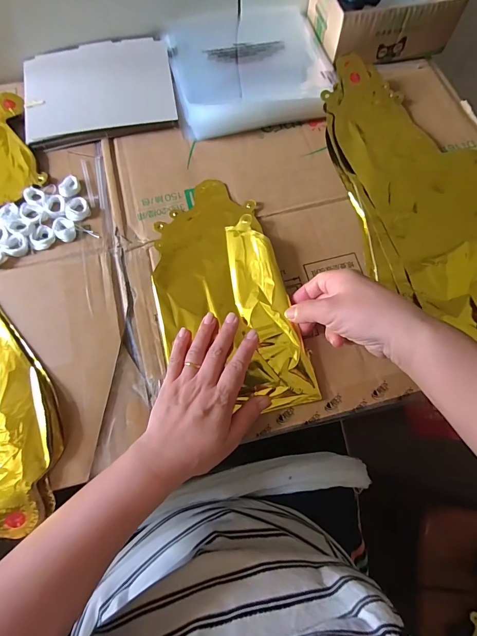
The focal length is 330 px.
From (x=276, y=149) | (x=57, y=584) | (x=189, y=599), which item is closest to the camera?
(x=57, y=584)

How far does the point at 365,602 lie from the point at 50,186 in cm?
57.1

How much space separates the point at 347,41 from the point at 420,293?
0.378 metres

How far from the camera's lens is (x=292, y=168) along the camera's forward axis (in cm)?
43.5

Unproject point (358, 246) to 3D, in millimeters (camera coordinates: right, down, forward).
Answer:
(144, -86, 391)

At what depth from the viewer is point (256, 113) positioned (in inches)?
17.81

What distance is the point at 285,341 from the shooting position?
0.349 metres

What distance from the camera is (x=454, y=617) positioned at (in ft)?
1.845

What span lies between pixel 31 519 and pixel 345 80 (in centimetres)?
63.1

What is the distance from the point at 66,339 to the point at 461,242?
1.561 ft

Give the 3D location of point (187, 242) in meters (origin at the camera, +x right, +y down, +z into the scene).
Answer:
(-0.060, -0.089, 0.386)

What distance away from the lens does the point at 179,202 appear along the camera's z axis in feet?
1.372

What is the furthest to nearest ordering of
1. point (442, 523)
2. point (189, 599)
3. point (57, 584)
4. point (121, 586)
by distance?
point (442, 523) → point (121, 586) → point (189, 599) → point (57, 584)

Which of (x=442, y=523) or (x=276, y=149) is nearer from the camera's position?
(x=276, y=149)

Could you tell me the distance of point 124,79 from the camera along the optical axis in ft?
1.615

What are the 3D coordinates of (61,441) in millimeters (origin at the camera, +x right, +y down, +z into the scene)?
(-176, 123, 325)

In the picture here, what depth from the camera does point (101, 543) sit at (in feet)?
0.832

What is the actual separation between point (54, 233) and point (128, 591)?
423 millimetres

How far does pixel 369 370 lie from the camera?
351 millimetres

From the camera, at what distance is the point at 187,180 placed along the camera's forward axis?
43.3 centimetres

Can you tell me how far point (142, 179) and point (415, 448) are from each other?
628 mm

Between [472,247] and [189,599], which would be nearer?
[189,599]

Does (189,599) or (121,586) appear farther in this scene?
(121,586)
